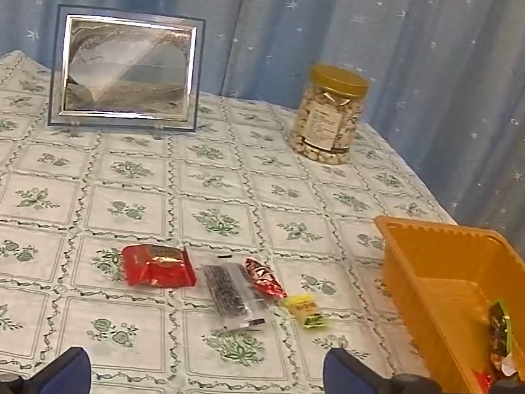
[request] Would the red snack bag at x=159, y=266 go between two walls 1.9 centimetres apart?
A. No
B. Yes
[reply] A.
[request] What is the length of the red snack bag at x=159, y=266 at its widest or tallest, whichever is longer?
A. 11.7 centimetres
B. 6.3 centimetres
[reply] B.
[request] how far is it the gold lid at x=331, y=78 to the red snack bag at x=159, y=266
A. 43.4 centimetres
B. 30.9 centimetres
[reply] A.
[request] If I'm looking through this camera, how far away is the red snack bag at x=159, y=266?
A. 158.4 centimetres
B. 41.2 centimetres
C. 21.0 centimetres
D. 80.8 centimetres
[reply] B.
